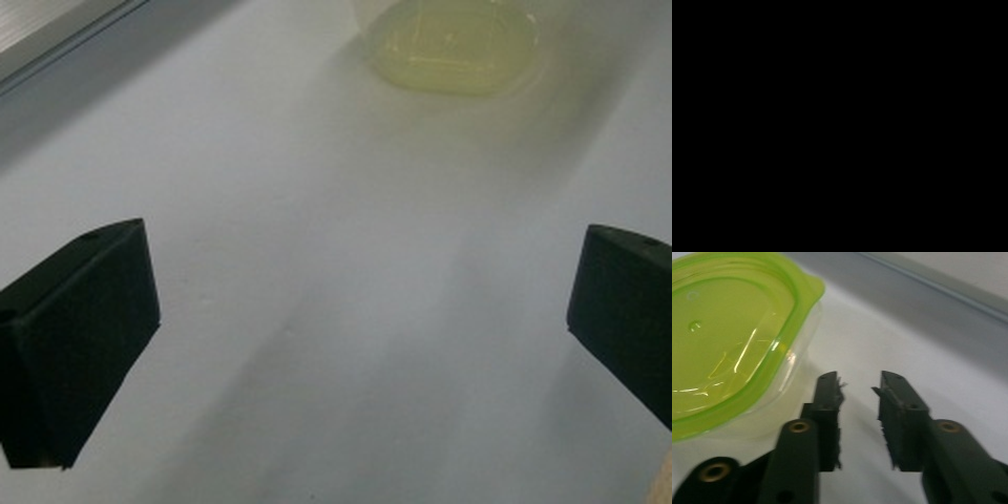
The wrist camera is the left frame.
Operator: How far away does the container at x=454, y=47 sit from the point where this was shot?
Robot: 7.7 inches
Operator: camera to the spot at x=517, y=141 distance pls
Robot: 6.5 inches
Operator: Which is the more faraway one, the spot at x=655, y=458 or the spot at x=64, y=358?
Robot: The spot at x=655, y=458
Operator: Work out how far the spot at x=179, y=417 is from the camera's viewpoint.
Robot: 4.9 inches
